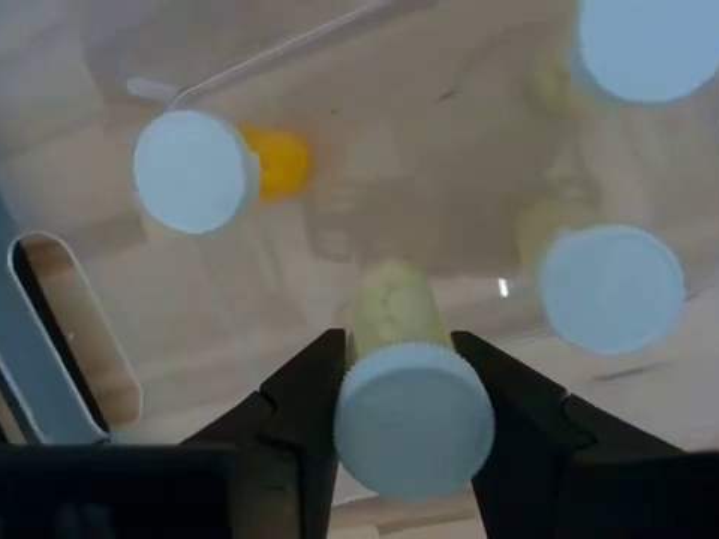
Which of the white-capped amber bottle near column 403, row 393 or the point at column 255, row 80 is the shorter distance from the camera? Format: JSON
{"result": "white-capped amber bottle near column 403, row 393"}

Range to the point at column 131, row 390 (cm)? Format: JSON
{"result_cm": 20.2}

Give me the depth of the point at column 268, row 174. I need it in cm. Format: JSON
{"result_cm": 12.3}

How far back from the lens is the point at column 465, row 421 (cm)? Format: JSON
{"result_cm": 7.7}

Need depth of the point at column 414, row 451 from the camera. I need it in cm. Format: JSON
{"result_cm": 7.8}

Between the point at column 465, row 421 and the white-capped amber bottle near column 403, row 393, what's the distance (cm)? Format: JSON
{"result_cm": 1.1}

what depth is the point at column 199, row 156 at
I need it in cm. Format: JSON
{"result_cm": 10.3}

